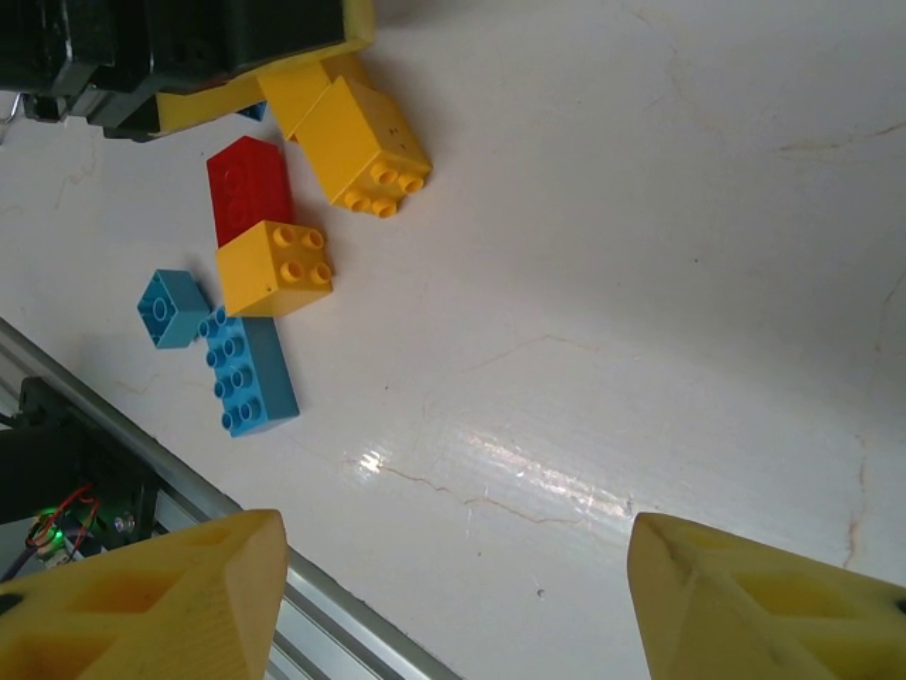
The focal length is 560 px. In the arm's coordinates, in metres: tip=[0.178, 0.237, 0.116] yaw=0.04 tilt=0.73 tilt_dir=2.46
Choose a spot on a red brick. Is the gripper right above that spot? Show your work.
Red brick: at (252, 186)
Where the gripper would land: (636, 440)
Gap right in the image ≈ -0.168 m
Gap up in the image ≈ 0.102 m
Image right, in the arm's axes = (cos(yaw), sin(yaw)) = (cos(0.04), sin(0.04)) = (0.999, 0.040)
Image up, in the arm's axes = (-sin(yaw), cos(yaw)) = (-0.040, 0.999)
Move = gap right * image right + gap up * image up = -0.168 * (0.999, 0.040) + 0.102 * (-0.040, 0.999) = (-0.172, 0.095) m
Target = tip + move = (0.178, 0.237) + (-0.172, 0.095) = (0.006, 0.332) m
Distance to move = sqrt((-0.172)^2 + 0.095^2) = 0.196 m
Lined up (within 0.02 m)? 0.196 >= 0.02, so no
